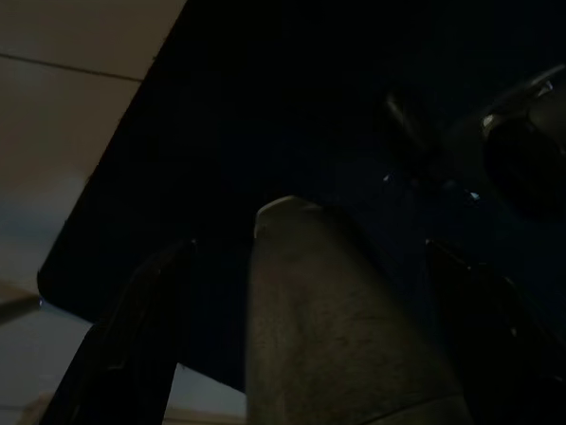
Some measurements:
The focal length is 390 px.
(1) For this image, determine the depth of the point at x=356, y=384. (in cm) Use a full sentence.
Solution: From the lens, the point at x=356, y=384 is about 10.0 centimeters away.
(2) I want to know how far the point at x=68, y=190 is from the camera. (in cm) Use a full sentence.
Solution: In camera coordinates, the point at x=68, y=190 has a depth of 59.7 centimeters.
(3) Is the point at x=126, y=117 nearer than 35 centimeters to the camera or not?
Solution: No.
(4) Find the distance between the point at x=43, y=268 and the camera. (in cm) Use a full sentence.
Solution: From the lens, the point at x=43, y=268 is about 61.7 centimeters away.
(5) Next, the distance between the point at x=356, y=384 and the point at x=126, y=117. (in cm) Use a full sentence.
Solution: From the point at x=356, y=384 to the point at x=126, y=117 it is 58.7 centimeters.
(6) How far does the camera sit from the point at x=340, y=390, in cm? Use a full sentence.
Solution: The camera is separated from the point at x=340, y=390 by 10.0 centimeters.
